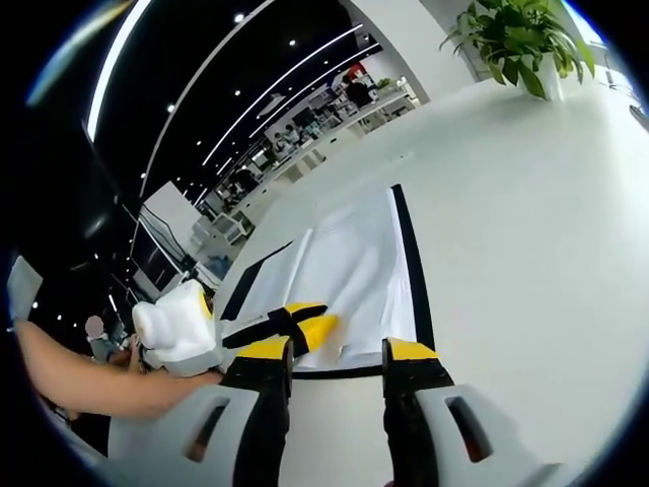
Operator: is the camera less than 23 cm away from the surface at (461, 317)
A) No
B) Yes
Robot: B)
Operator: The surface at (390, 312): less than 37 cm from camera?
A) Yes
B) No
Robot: A)
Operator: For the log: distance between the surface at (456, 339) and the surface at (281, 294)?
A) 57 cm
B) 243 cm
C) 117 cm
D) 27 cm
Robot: D)
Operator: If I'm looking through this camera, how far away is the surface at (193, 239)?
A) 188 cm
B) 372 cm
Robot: B)
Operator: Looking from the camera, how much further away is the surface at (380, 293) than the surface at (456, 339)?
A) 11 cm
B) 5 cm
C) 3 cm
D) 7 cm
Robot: D)
